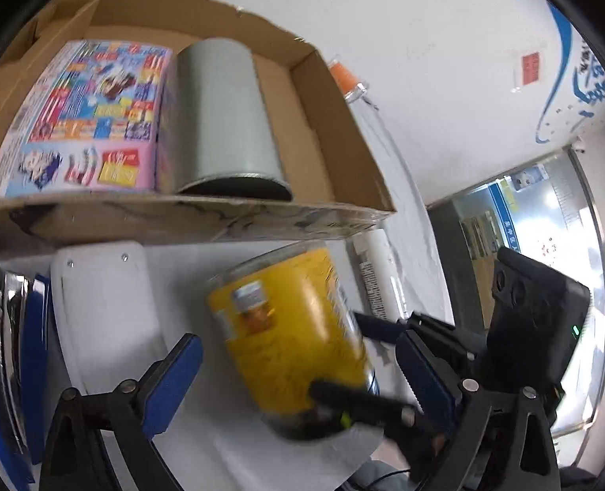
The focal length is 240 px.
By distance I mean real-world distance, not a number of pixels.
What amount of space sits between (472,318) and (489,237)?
870mm

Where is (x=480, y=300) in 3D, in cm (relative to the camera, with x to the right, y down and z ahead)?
(187.9, 54.1, 202.1)

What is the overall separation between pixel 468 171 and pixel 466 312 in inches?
57.97

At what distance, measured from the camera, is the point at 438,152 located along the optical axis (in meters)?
1.19

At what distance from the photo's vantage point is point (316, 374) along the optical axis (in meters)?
0.12

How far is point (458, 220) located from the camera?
7.071 ft

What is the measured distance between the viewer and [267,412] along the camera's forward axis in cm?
12.2

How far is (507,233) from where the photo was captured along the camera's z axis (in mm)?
1795

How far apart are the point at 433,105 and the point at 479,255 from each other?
6.263 feet

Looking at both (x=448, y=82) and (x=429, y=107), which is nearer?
(x=448, y=82)

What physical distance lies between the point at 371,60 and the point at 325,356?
74.2cm

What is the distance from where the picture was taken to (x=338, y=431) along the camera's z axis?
0.356 ft

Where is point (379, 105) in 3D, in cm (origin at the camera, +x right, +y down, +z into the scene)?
(27.7, -50.9, 74.5)

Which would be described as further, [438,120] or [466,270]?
[466,270]

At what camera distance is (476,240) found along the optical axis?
203.2cm

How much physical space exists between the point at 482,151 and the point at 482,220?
1.02 m

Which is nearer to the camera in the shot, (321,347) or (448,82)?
(321,347)

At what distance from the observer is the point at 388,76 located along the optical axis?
60.0cm

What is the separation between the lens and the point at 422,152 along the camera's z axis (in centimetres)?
117.5

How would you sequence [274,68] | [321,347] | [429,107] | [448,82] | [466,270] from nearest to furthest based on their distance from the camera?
1. [321,347]
2. [274,68]
3. [448,82]
4. [429,107]
5. [466,270]

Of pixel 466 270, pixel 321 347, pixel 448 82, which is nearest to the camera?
pixel 321 347

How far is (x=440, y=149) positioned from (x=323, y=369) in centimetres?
144.9

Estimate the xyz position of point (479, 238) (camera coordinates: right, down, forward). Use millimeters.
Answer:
(1806, -101, 2008)
